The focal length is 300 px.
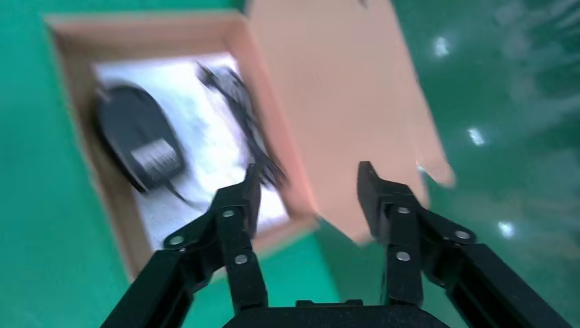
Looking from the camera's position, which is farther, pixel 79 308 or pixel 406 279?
pixel 79 308

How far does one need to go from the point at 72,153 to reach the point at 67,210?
0.052 m

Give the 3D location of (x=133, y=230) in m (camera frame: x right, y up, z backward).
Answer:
(-0.150, -0.060, -0.280)

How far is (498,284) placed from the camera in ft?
0.268

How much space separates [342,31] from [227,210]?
0.316 meters

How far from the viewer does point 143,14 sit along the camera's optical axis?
32.5 centimetres

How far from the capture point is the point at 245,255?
92mm

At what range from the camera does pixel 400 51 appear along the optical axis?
39.4 cm

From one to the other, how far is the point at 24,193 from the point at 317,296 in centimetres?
31.2

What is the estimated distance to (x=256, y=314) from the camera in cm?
6.9

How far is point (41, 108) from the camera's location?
0.859 ft

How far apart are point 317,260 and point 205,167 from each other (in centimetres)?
17.8

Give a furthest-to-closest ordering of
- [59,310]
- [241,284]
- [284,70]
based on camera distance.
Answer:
[284,70] → [59,310] → [241,284]

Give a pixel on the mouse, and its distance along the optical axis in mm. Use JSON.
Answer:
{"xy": [136, 140], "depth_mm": 264}

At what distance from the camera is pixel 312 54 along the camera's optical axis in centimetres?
34.4

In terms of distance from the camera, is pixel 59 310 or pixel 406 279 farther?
pixel 59 310

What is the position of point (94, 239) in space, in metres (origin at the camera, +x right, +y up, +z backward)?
(-0.176, -0.064, -0.264)

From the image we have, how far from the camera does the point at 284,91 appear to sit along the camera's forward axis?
13.23 inches
